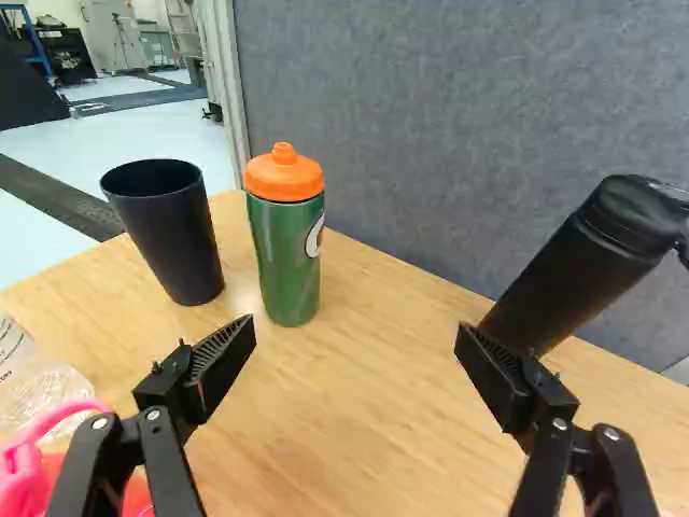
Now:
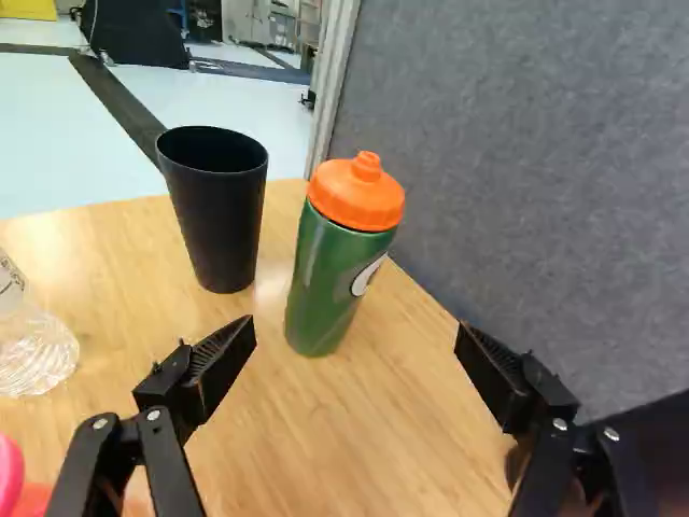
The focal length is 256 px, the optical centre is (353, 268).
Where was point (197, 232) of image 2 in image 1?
[162, 253]
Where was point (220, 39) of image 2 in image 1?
[94, 75]
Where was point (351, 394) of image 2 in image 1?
[339, 341]
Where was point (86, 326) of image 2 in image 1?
[91, 369]
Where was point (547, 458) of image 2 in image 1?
on the gripper
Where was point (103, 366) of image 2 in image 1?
[120, 393]
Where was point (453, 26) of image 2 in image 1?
[319, 21]
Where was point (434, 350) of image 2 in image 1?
[396, 292]
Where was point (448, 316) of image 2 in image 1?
[399, 261]
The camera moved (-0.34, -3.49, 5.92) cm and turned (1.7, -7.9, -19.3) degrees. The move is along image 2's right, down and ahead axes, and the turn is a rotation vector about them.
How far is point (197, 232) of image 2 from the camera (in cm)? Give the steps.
Match in image 1: (162, 253)
Lens distortion: small
With the camera's turn undone = (162, 253) rotated by (-1.7, 7.9, 19.3) degrees = (225, 210)
Shift in x = 225 − 197 = 28 px
Pixels from centre = 225 − 353 = -128 px
Depth = (focal length × move right − pixels from centre × move ahead) ÷ shift = (256 × (-0.34) − (-128) × 5.92) ÷ 28 = (-87.04 − (-757.76)) ÷ 28 = 670.72 ÷ 28 = 24.0 cm
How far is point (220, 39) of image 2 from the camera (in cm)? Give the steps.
Match in image 1: (94, 75)
Lens distortion: too large to triangulate
Estimated depth ≈ 431.5 cm
